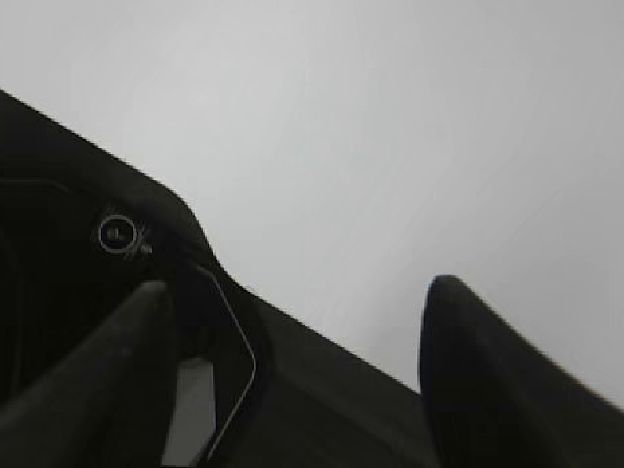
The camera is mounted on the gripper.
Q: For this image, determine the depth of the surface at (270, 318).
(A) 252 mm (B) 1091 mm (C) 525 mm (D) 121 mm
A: B
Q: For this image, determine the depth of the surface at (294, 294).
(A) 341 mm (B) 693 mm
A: A
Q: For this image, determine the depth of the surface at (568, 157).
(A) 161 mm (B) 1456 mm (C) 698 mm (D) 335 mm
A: D
